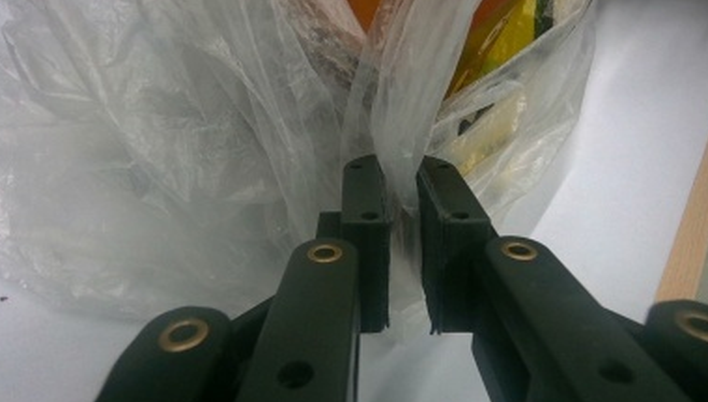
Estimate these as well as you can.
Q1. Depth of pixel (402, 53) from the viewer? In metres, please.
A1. approx. 0.099 metres

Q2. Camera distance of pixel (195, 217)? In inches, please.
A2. approx. 4.6 inches

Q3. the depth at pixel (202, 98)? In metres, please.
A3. approx. 0.138 metres

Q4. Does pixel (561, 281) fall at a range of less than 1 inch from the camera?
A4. nope

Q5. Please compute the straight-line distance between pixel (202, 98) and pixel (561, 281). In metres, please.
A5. approx. 0.122 metres

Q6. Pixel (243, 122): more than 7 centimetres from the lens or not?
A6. yep

